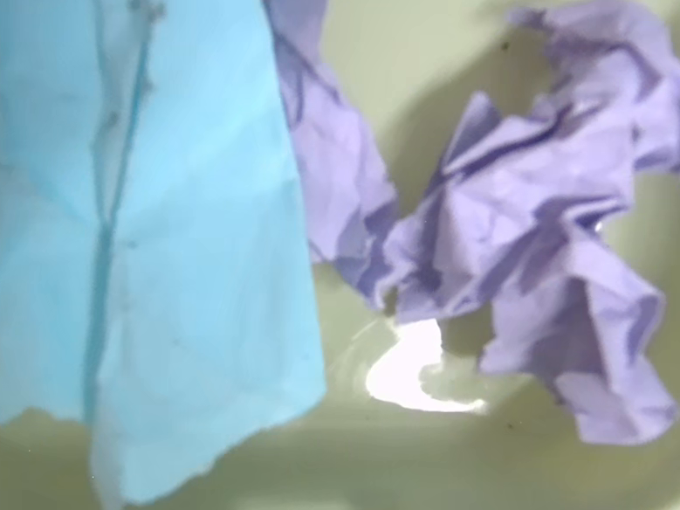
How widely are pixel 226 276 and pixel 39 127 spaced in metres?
0.029

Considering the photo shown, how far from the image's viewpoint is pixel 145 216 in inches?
2.76

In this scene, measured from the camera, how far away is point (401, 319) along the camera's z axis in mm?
91

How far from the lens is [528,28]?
98mm

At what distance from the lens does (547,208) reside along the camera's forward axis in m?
0.089

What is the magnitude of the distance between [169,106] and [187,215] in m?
0.013

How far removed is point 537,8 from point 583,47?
0.034 ft

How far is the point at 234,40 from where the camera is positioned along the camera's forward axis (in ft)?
0.252

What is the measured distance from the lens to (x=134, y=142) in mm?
71

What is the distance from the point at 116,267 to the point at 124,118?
0.017 meters

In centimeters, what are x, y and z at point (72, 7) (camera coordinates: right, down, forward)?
(-3.4, -2.8, 7.6)

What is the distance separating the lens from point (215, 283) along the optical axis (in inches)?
2.77

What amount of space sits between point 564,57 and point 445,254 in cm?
3.3

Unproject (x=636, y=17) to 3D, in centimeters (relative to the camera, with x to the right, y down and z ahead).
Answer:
(4.2, -3.1, 9.1)

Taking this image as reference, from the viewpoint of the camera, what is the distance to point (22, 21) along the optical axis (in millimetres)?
76

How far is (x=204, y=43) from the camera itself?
7.6 centimetres

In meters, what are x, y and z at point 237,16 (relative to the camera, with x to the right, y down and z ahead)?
(-0.013, -0.027, 0.077)
